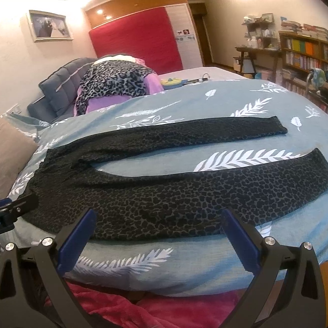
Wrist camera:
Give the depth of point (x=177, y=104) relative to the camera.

about 61.9 cm

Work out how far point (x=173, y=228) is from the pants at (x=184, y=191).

about 7.7 cm

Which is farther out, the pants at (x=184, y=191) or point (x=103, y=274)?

the pants at (x=184, y=191)

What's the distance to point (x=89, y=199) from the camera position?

about 32.9 cm

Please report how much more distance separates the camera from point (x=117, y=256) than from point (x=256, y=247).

about 15.0 cm

